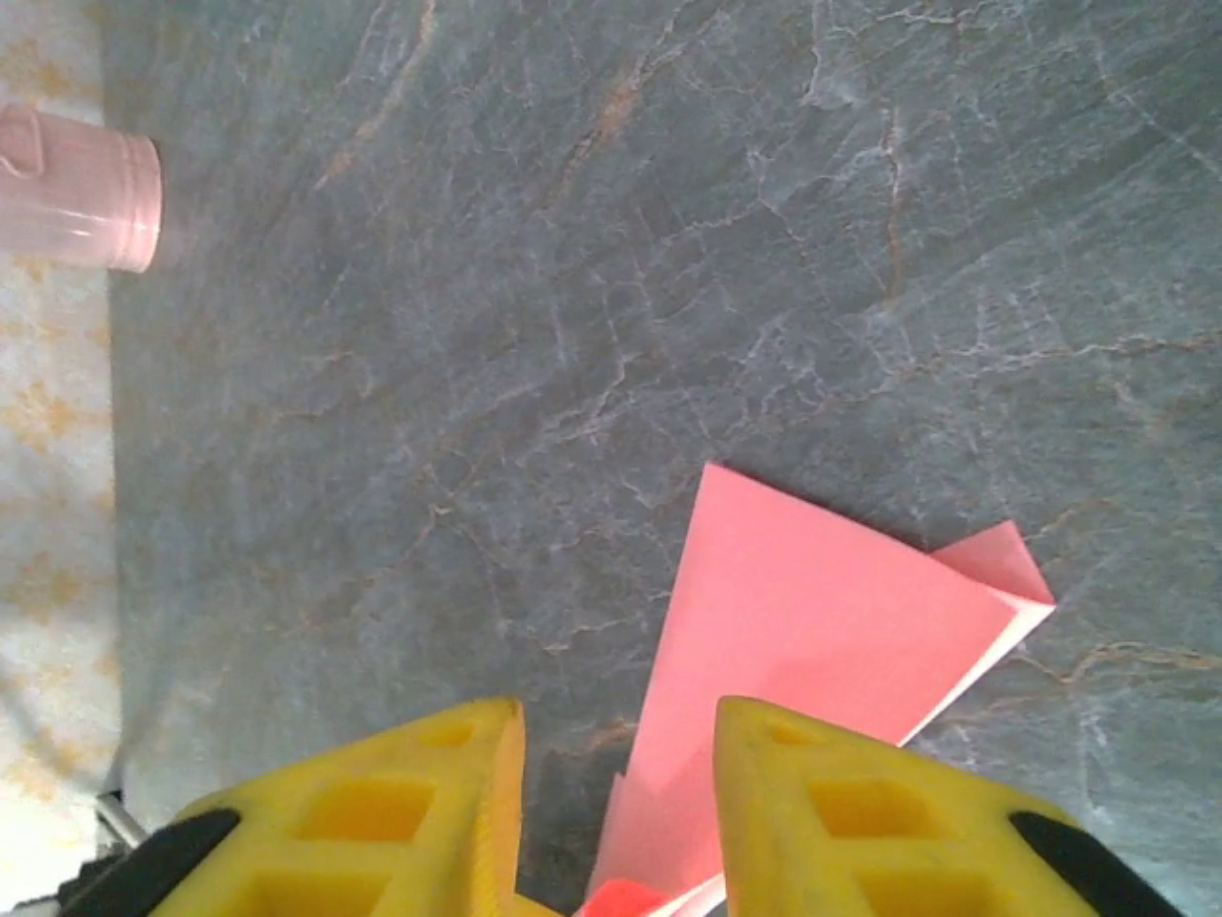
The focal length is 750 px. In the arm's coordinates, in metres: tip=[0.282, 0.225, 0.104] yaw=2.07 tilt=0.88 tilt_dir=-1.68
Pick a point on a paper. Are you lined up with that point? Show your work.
Paper: at (804, 610)
Where the gripper would land, going straight down: (913, 622)
Error right in the image ~ -0.026 m
Error up in the image ~ -0.001 m
Image right, in the arm's axes = (cos(yaw), sin(yaw)) = (cos(2.07), sin(2.07)) = (-0.479, 0.878)
Image up, in the arm's axes = (-sin(yaw), cos(yaw)) = (-0.878, -0.479)
Move = error right * image right + error up * image up = -0.026 * (-0.479, 0.878) + (-0.001) * (-0.878, -0.479) = (0.013, -0.022) m
New position = tip + move = (0.282, 0.225) + (0.013, -0.022) = (0.295, 0.203) m
Distance to move = sqrt(0.013**2 + (-0.022)**2) = 0.026 m
Lined up (within 0.02 m)? 0.026 >= 0.02, so no
